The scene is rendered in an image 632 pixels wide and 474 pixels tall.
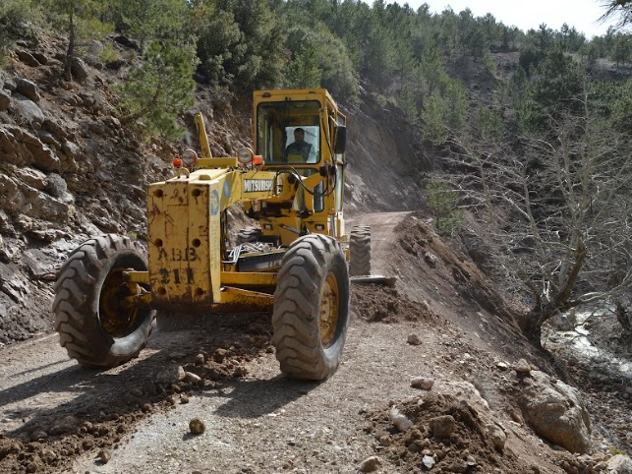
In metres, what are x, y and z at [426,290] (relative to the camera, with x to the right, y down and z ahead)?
(2.80, 1.36, 16.15)

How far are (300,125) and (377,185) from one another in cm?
3102

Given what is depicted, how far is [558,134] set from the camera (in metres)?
16.7

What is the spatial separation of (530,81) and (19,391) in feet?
228

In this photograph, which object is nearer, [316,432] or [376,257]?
[316,432]

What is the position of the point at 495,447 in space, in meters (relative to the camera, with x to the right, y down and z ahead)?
(1.37, 1.61, 4.85)

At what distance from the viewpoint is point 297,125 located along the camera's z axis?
9.57m

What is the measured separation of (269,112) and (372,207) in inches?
1095

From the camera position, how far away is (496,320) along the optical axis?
16.9 metres

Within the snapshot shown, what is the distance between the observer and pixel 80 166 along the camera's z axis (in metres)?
12.3

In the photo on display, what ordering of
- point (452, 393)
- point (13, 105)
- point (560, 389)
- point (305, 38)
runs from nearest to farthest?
point (452, 393), point (560, 389), point (13, 105), point (305, 38)

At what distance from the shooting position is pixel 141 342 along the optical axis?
6675 mm

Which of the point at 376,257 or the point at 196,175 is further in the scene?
the point at 376,257

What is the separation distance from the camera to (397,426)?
481cm

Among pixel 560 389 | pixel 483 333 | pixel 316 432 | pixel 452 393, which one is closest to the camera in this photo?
pixel 316 432

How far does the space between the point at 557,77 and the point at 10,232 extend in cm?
3792

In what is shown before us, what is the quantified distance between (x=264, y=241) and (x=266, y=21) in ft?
65.9

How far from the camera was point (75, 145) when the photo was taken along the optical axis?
40.7 ft

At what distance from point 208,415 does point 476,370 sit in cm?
417

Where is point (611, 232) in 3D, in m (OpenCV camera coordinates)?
(7.19, -0.11, 15.45)

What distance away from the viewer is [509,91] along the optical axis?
59.5 metres

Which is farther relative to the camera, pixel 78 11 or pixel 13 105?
pixel 78 11

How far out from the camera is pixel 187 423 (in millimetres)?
4780
